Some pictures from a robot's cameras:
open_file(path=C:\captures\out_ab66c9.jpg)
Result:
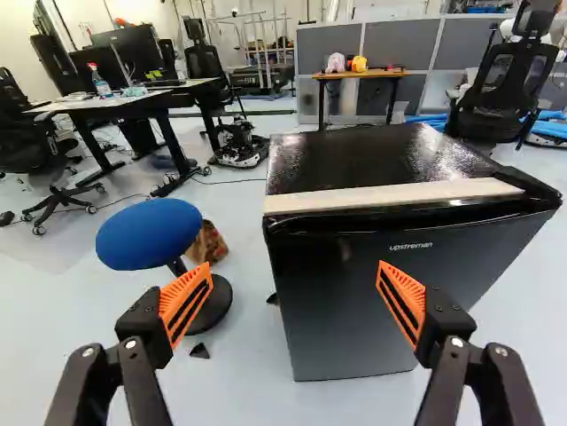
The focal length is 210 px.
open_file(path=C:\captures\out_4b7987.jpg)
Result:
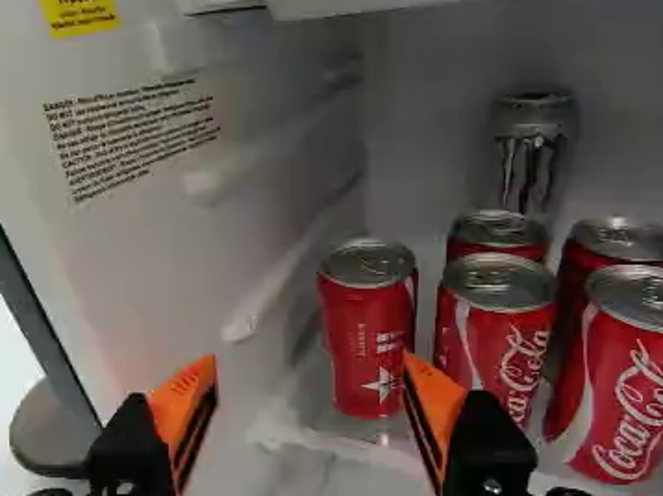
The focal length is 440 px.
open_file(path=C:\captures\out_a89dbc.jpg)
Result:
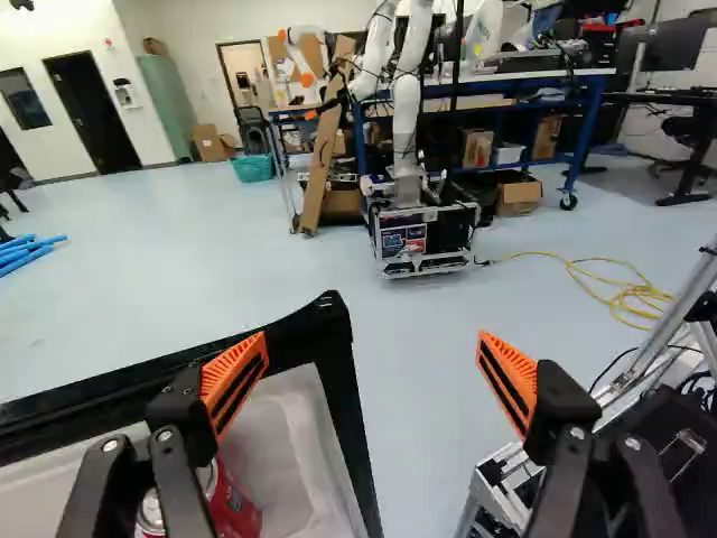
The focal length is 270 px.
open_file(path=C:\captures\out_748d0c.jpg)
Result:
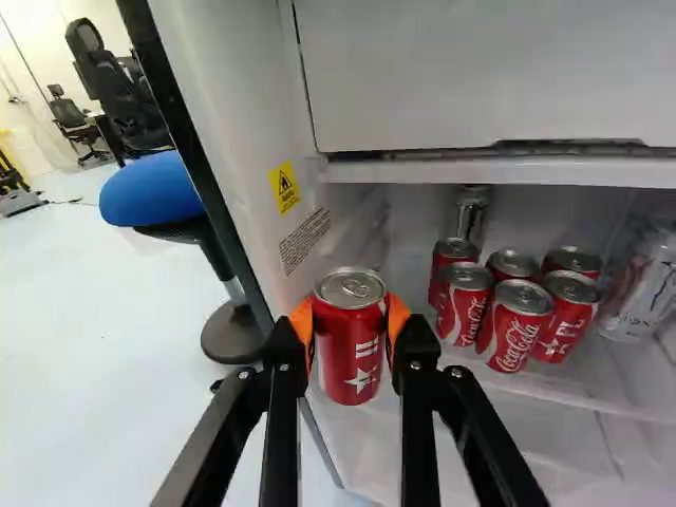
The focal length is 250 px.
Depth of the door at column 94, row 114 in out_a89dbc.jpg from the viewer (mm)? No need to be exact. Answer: about 4527 mm
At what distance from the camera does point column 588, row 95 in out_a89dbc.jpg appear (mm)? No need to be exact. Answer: about 1912 mm
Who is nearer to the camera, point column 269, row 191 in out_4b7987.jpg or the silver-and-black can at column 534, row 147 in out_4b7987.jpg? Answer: point column 269, row 191 in out_4b7987.jpg
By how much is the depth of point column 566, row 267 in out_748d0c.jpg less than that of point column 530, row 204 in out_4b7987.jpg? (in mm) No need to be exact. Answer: 71 mm
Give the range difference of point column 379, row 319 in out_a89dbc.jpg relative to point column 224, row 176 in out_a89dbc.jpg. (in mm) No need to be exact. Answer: about -2863 mm
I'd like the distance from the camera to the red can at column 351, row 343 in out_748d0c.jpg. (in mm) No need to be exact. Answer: about 155 mm
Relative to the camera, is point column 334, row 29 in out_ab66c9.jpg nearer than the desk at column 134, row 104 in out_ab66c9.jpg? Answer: nope
